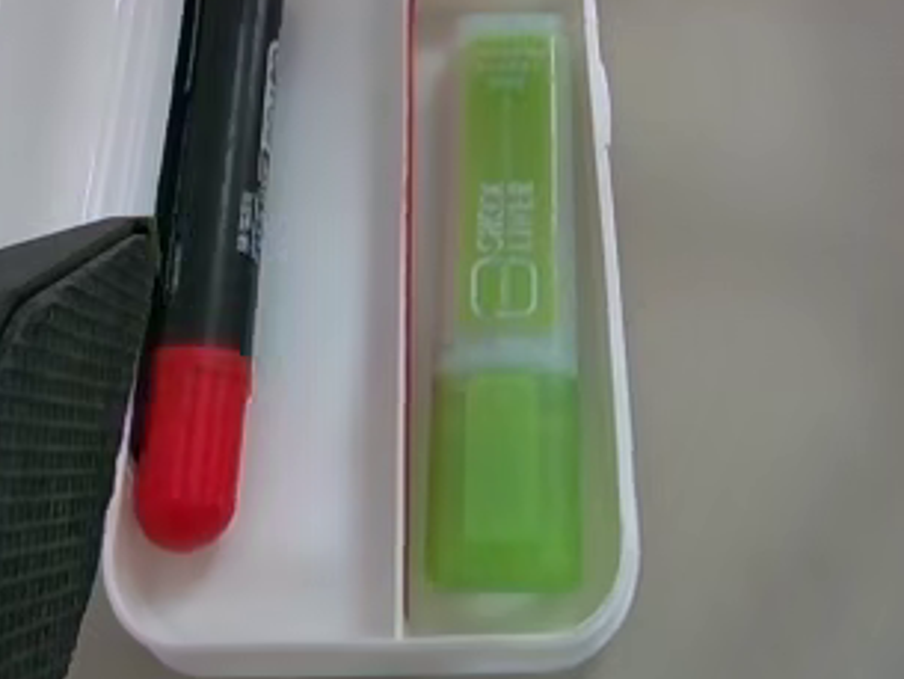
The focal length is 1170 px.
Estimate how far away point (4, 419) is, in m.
0.07
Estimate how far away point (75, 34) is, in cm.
21.6
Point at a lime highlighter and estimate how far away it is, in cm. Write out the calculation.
Position in the image: (502, 315)
Edge pixels: (443, 303), (573, 303)
Size in pixels = 573 - 443 = 130 px
Real size: about 2.4 cm
Depth = focal length * real size / size in pixels = 1170 * 2.4 / 130 = 21.6 cm
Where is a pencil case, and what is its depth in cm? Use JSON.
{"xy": [371, 597], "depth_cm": 19.2}
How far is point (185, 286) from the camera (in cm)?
20.0
